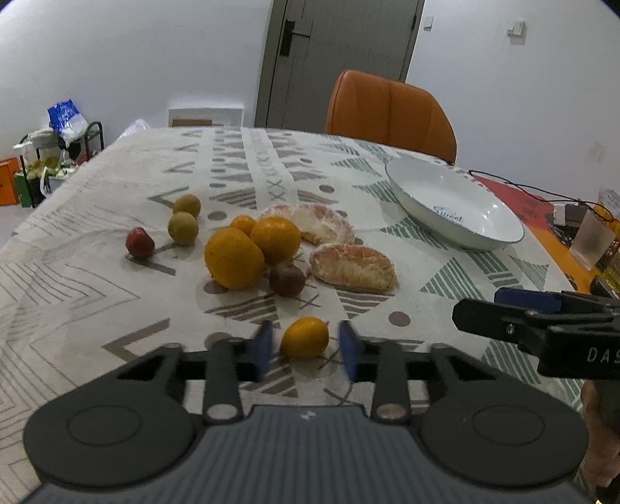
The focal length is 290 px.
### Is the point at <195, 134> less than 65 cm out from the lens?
Yes.

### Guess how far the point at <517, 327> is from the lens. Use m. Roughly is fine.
0.11 m.

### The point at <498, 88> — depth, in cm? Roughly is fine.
85 cm.

